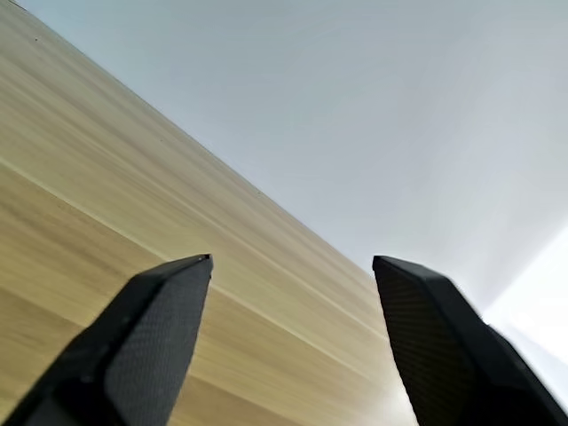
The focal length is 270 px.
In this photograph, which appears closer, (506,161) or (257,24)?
(257,24)

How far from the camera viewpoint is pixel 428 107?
0.60 metres

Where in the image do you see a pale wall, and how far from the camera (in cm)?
[399,106], 59.6 cm

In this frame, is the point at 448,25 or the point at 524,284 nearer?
the point at 448,25

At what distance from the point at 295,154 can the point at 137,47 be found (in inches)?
13.66

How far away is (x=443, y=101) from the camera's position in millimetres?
599

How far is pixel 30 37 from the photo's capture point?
38.3 centimetres

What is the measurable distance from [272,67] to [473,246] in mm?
697

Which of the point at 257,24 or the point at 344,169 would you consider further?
the point at 344,169

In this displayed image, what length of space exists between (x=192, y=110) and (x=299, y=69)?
0.22m

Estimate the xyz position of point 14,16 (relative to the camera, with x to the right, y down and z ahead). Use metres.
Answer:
(-0.413, -0.324, 0.385)

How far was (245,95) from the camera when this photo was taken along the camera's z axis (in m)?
0.53

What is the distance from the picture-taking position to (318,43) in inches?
19.98

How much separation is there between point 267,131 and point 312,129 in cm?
10.0

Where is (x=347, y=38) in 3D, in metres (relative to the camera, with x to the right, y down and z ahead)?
(0.116, -0.369, 0.518)

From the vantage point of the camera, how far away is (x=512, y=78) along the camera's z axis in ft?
1.92

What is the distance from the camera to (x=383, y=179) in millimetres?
663

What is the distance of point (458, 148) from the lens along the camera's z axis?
643 millimetres
